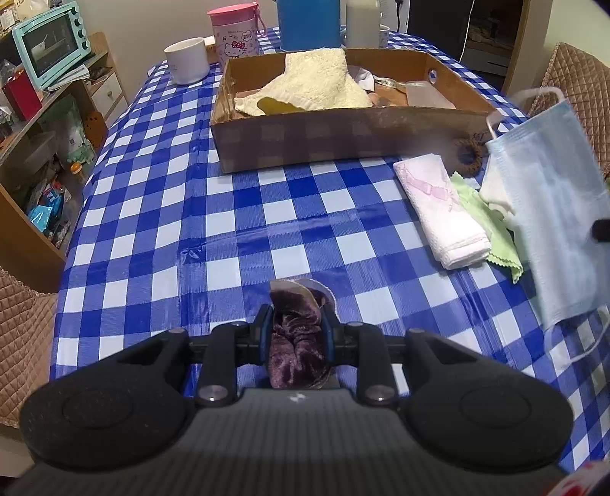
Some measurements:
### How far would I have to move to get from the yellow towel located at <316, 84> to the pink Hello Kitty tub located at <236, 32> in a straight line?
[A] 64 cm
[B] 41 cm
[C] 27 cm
C

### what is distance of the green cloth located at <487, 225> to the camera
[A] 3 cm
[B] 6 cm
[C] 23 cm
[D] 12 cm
C

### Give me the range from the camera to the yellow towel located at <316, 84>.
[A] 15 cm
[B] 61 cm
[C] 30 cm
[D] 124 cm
C

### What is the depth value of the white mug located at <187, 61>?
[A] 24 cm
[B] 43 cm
B

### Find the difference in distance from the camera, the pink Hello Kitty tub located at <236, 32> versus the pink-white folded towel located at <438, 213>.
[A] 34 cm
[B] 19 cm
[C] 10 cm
B

